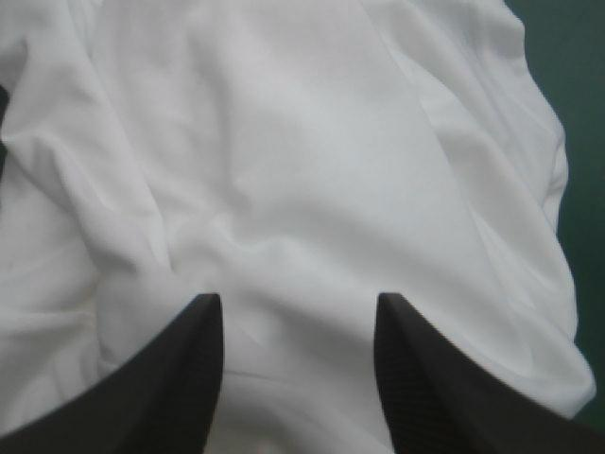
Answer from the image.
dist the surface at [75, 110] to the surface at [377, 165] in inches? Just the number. 4.8
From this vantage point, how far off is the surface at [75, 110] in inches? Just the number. 6.9
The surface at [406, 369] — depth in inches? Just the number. 3.7
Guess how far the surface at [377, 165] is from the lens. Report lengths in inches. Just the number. 8.0
